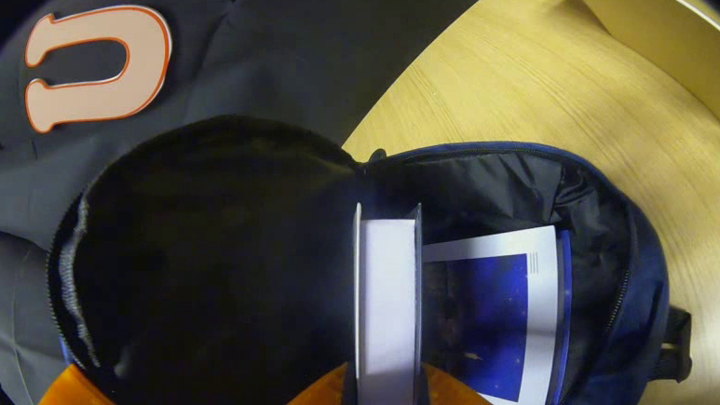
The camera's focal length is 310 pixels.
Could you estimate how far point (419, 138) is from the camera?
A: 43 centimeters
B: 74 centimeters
A
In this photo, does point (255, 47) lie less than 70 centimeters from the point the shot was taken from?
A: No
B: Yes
B
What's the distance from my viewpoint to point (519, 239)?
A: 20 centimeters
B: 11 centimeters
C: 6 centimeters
A
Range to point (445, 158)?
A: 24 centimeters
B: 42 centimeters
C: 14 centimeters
A
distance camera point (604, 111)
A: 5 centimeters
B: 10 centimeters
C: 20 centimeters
C
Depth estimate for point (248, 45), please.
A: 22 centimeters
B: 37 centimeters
B
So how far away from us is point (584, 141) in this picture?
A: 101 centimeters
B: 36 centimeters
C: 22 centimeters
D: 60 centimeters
C
